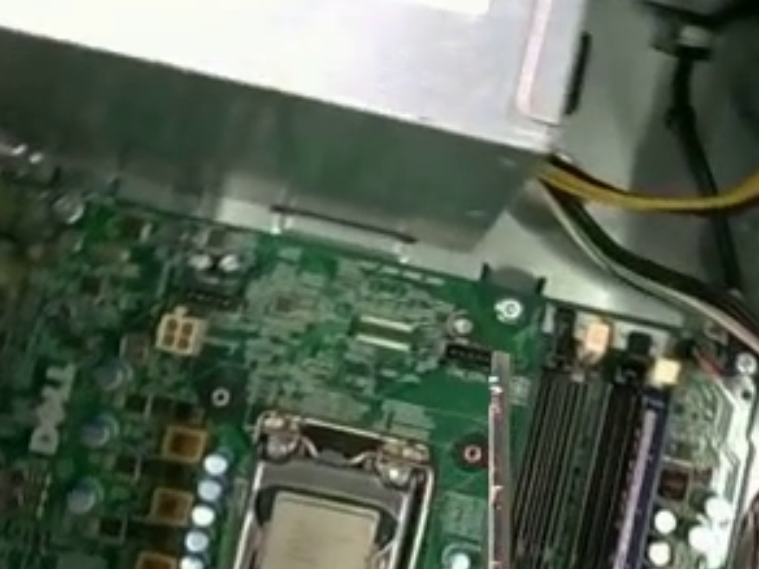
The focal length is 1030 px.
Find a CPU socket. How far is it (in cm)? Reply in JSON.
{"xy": [339, 497], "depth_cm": 29.6}
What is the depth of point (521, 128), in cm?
16.5
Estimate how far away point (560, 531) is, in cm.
29.8
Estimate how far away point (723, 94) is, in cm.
32.4
